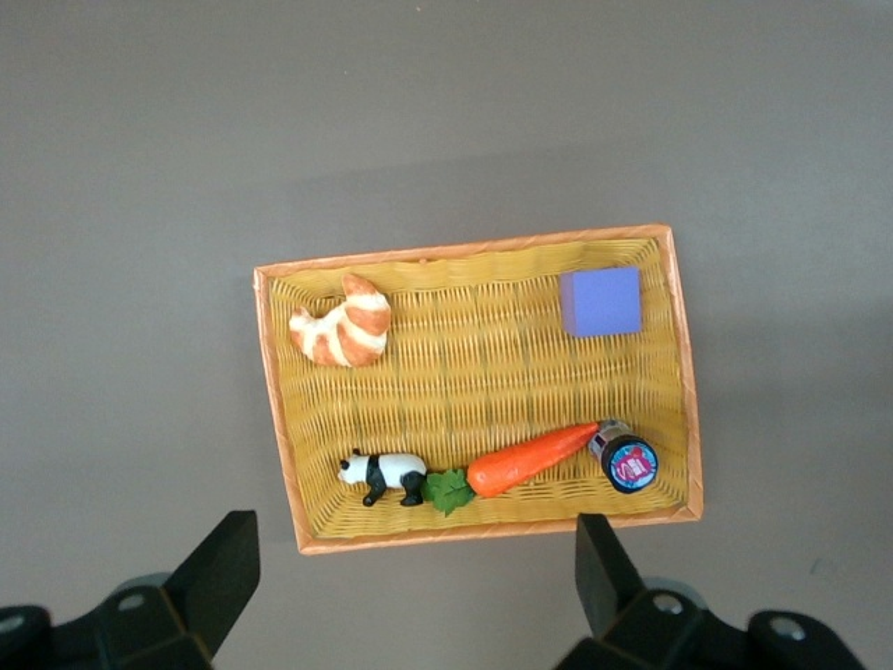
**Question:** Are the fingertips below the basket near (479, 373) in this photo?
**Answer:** Yes.

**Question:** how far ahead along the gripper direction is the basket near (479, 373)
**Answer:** Roughly 40.4 cm ahead of the tips.

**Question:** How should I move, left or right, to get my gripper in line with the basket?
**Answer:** The answer is right.

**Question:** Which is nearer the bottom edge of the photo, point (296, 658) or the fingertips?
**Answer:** Point (296, 658) is closer to the bottom edge than the fingertips.

